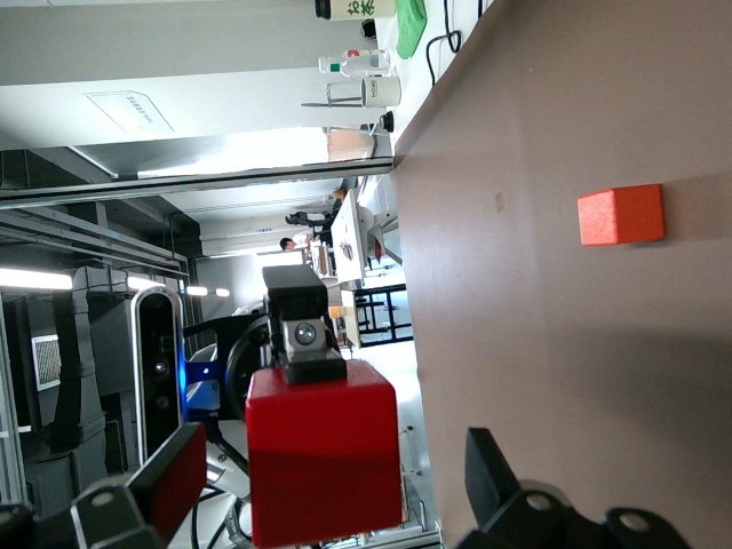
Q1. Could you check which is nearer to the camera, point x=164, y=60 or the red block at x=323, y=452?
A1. The red block at x=323, y=452

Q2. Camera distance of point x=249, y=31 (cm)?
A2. ~271 centimeters

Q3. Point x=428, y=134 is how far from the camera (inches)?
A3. ~41 inches

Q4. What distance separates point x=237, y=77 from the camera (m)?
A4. ~2.73 meters

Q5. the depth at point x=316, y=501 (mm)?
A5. ~144 millimeters

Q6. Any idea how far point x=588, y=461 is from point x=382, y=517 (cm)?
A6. ~51 centimeters

